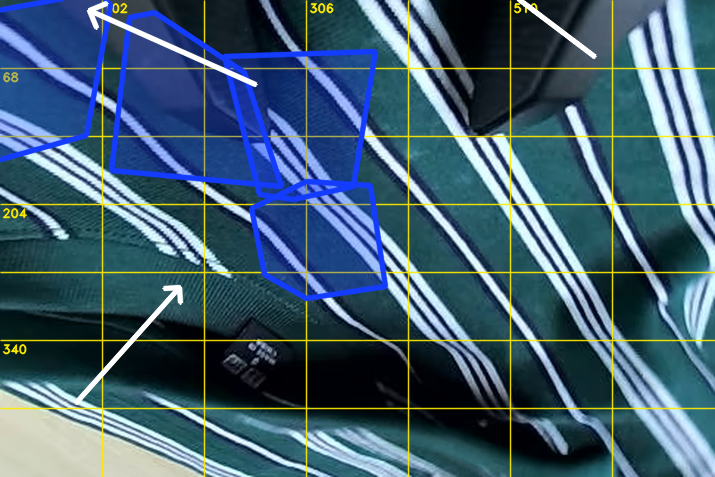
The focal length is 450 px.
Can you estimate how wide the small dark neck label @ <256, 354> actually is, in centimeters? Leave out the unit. 1.5
